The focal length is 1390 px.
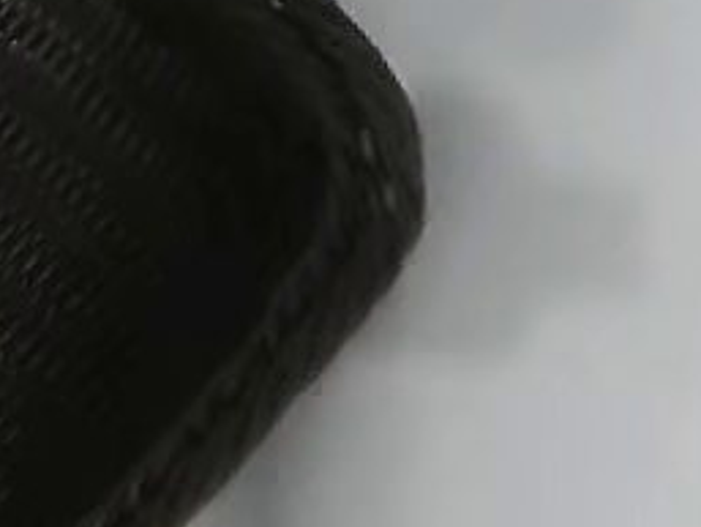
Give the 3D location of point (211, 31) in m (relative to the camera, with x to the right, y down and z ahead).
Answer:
(-0.033, -0.055, 0.330)

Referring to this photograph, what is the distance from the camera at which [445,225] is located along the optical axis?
0.34 m

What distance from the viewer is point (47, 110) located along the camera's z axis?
0.35 m

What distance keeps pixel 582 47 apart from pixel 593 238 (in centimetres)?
4.6

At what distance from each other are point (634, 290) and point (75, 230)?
14.0 centimetres

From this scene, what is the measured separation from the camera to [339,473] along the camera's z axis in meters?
0.34

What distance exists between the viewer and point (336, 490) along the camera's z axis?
338mm

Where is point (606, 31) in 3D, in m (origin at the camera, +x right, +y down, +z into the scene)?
(0.061, -0.054, 0.328)

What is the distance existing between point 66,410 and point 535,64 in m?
0.14

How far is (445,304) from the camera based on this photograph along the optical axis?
0.33 m

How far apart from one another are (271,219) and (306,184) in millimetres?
12

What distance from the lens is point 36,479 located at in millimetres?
343

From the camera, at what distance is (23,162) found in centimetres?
35.6

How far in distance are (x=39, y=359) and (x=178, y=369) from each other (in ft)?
0.13

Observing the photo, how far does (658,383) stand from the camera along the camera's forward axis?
1.037 feet

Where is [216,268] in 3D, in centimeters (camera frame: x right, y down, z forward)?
(-3.2, 0.2, 33.2)

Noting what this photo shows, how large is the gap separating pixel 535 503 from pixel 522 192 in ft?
0.24

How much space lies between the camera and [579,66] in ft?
1.08
